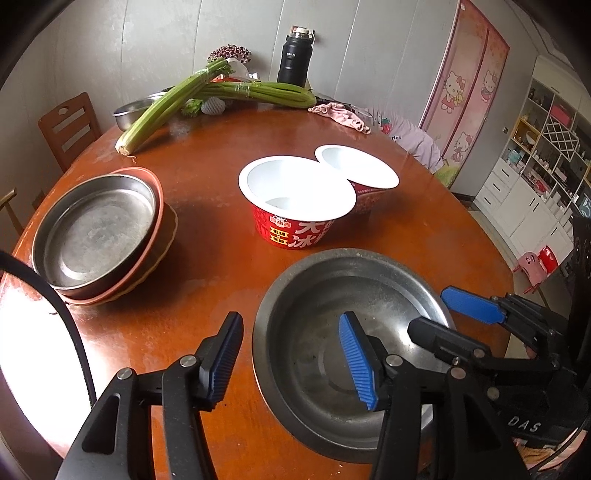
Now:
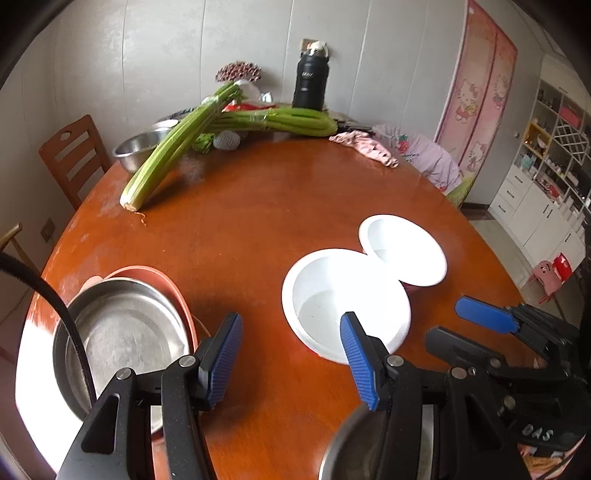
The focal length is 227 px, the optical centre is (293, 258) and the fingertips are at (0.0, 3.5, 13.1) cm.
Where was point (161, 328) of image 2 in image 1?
[136, 212]
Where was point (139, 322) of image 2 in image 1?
[118, 209]
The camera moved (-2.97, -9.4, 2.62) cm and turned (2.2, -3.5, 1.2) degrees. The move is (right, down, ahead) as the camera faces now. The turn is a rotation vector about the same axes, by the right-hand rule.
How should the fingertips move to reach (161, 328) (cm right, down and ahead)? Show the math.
Same point in image 1: (136, 212)
Lens distortion: too large to triangulate
Depth by eye ≈ 16.3 cm
Right of the camera ≈ -11.2 cm
Down from the camera ≈ 6.0 cm
Offset = (right, down, depth) - fingertips = (-11.2, 6.0, 16.3) - (0.0, 3.5, 13.1) = (-11.2, 2.5, 3.2) cm
Between the fingers? no
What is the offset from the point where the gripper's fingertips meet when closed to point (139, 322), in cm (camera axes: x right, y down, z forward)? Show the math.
Same point in image 1: (118, 209)
Lens distortion: too large to triangulate
Depth by eye ≈ 16.0 cm
Right of the camera ≈ -13.5 cm
Down from the camera ≈ 5.6 cm
Offset = (right, down, depth) - fingertips = (-13.5, 5.6, 16.0) - (0.0, 3.5, 13.1) = (-13.5, 2.1, 2.9) cm
Between the fingers? no
